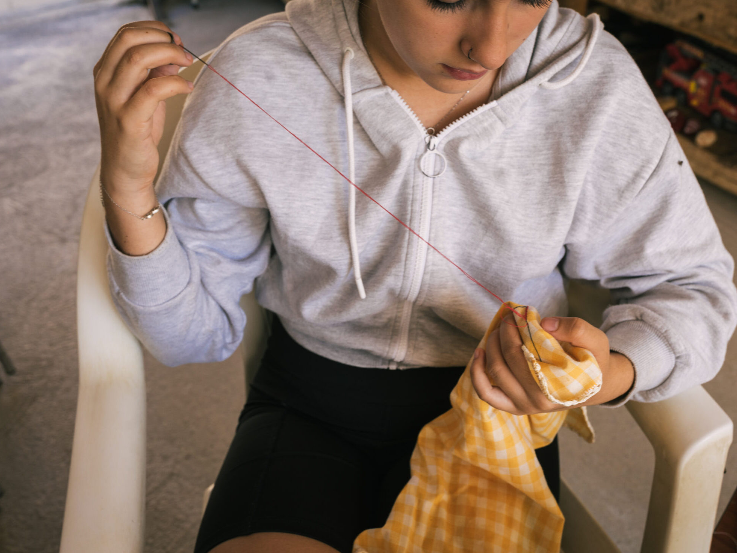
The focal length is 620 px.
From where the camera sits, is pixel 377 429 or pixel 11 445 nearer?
pixel 377 429

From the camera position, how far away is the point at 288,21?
30.4 inches

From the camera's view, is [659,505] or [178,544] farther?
[178,544]

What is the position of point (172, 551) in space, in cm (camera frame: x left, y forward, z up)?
(41, 128, -57)

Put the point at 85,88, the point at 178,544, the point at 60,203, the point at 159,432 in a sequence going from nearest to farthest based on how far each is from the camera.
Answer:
the point at 178,544, the point at 159,432, the point at 60,203, the point at 85,88

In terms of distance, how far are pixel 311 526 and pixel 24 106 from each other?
3.06 m

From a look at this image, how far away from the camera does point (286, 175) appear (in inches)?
29.4

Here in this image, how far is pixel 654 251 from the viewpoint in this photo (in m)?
0.71

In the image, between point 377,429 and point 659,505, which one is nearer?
point 659,505

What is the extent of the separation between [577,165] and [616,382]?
0.24 meters

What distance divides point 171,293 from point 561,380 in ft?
1.47

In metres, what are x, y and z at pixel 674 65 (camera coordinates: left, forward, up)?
(-1.07, 2.14, 0.73)

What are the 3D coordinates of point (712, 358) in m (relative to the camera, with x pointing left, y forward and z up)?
(-0.39, 0.70, -0.09)

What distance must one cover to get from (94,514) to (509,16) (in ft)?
2.13

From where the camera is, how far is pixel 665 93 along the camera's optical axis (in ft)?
7.26

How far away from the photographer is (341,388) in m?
0.85

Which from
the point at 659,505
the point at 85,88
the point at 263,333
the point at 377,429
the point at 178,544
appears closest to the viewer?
the point at 659,505

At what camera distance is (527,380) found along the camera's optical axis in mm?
601

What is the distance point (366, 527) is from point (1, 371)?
1.38 metres

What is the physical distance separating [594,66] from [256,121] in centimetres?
40

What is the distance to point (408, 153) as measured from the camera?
73cm

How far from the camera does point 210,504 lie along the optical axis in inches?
29.3

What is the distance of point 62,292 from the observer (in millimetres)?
1940
